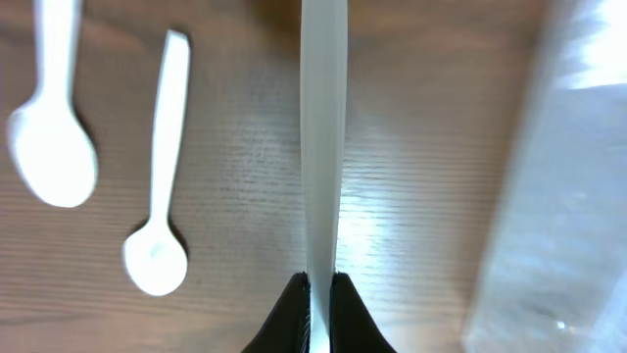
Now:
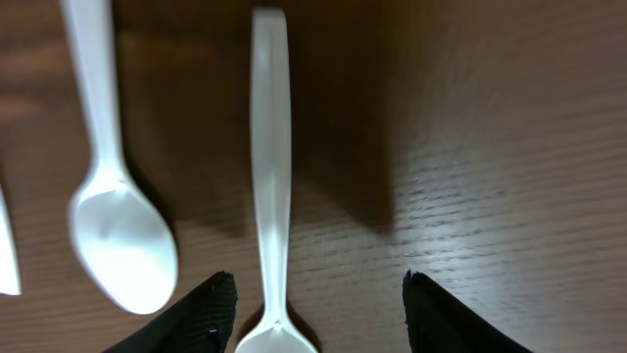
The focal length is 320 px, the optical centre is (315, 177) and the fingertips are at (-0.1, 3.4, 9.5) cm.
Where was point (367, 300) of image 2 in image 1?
[222, 224]
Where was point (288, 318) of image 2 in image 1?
[168, 226]
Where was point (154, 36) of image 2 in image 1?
[105, 27]
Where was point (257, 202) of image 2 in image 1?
[156, 145]
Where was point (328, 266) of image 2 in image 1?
[199, 197]
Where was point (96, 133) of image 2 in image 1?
[44, 72]
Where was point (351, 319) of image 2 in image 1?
[211, 234]
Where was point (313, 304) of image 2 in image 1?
[186, 220]
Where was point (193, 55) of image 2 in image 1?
[126, 45]
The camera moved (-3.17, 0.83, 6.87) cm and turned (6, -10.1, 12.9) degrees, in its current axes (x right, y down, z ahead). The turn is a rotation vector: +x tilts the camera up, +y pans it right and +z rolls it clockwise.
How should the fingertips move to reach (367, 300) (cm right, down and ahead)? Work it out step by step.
Match in image 1: (222, 224)
Lens distortion: small
With the camera's turn undone = (222, 224) rotated by (-6, 10.1, -12.9) degrees = (295, 270)
Disparity in x = 295 - 367 = -72 px
Pixels from centre = 295 - 315 = -20 px
Depth = (focal length × move right - pixels from centre × move ahead) / disparity = (320 × (-3.17) - (-20) × 6.87) / (-72) = (-1014.4 - (-137.4)) / (-72) = -877 / (-72) = 12.2 cm
Right of the camera = (x - centre x) × depth / focal length = (367 - 315) × 12.2 / 320 = 2.0 cm
Down from the camera = (y - centre y) × depth / focal length = (300 - 177) × 12.2 / 320 = 4.7 cm
From the fingertips = (right, down, depth) - fingertips = (2.0, 4.7, 12.2) - (-0.1, 3.4, 9.5) = (2.1, 1.3, 2.7) cm
Between the fingers? no
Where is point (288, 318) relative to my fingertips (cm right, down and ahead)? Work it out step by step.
Match in image 1: (168, 226)
Lens distortion: small
With the camera's turn undone = (168, 226) rotated by (-6, 10.1, -12.9) degrees = (246, 282)
Disparity in x = 246 - 288 = -42 px
Pixels from centre = 246 - 315 = -69 px
Depth = (focal length × move right - pixels from centre × move ahead) / disparity = (320 × (-3.17) - (-69) × 6.87) / (-42) = (-1014.4 - (-474.03)) / (-42) = -540.37 / (-42) = 12.9 cm
Right of the camera = (x - centre x) × depth / focal length = (288 - 315) × 12.9 / 320 = -1.1 cm
Down from the camera = (y - centre y) × depth / focal length = (318 - 177) × 12.9 / 320 = 5.7 cm
From the fingertips = (right, down, depth) - fingertips = (-1.1, 5.7, 12.9) - (-0.1, 3.4, 9.5) = (-1.0, 2.3, 3.4) cm
Between the fingers? no
